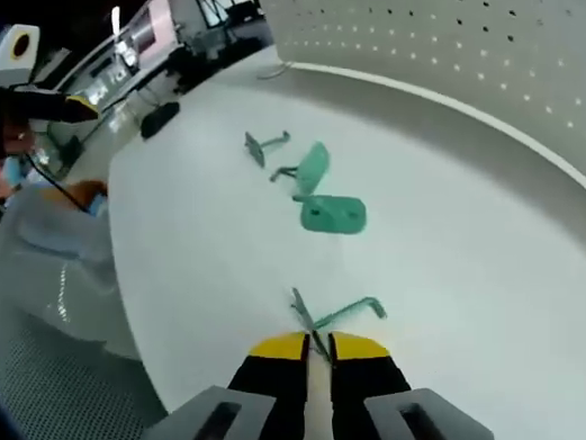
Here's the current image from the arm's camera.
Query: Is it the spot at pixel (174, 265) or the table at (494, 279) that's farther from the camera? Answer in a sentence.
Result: Ranking the spot at pixel (174, 265) and the table at (494, 279) by depth, the farther comes out as the spot at pixel (174, 265).
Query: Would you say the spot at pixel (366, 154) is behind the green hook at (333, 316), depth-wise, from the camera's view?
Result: Yes.
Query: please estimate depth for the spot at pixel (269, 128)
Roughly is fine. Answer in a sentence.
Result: From the viewpoint of this photo, the spot at pixel (269, 128) is 25cm away.
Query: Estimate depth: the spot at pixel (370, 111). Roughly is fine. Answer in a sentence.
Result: Looking through the camera, the spot at pixel (370, 111) is about 22cm away.
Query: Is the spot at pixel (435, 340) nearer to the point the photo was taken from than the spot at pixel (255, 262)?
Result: Yes.
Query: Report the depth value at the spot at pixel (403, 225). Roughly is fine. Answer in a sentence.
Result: Relative to the camera, the spot at pixel (403, 225) sits at a depth of 14cm.
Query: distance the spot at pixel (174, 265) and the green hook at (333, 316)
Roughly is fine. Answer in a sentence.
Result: Measured point to point, the spot at pixel (174, 265) and the green hook at (333, 316) are 14cm apart.
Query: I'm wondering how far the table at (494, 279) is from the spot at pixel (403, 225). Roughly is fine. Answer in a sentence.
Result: Measured point to point, the spot at pixel (403, 225) and the table at (494, 279) are 7cm apart.
